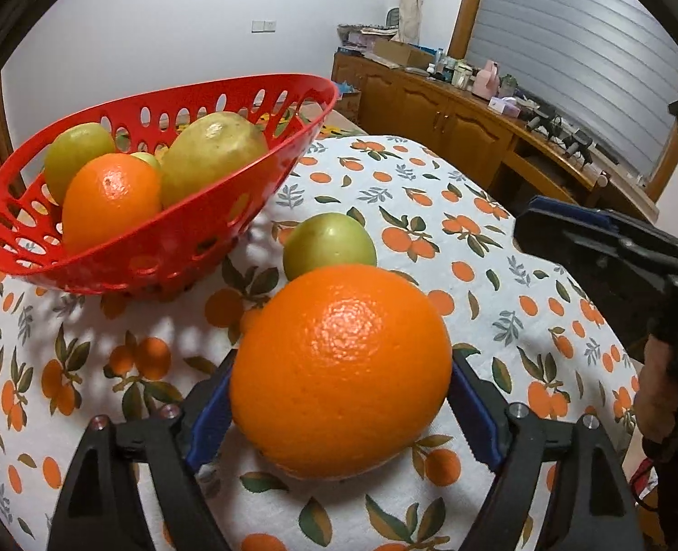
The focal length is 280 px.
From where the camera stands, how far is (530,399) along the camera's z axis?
139 mm

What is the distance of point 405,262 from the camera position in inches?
7.87

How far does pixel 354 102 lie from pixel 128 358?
75.09 inches

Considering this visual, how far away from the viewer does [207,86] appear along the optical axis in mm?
194

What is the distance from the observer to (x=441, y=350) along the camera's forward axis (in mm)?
88

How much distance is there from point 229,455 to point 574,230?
0.573 feet

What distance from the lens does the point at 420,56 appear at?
1.229m

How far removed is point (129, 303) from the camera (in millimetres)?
144

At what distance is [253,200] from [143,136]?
0.647 ft

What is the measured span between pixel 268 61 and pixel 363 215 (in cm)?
202.2

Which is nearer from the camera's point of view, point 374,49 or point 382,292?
point 382,292

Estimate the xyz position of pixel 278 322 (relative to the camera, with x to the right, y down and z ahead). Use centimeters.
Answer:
(-1.9, 1.5, 8.6)

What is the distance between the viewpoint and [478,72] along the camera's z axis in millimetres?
1083

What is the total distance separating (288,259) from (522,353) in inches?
6.68

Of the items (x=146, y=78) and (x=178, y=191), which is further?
(x=146, y=78)

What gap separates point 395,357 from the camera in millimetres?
77

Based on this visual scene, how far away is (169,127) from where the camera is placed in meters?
0.201

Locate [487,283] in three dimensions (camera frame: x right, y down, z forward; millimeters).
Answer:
(117, 6, 200)

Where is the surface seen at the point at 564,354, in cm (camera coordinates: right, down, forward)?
(18.2, 6.4, 16.5)

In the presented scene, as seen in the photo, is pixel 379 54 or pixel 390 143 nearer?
pixel 390 143

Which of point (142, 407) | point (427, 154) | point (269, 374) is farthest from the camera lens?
point (427, 154)

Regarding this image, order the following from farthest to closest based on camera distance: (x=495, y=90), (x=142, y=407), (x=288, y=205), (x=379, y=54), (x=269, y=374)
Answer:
1. (x=379, y=54)
2. (x=495, y=90)
3. (x=288, y=205)
4. (x=142, y=407)
5. (x=269, y=374)

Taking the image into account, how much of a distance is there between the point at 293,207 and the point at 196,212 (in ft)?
0.488
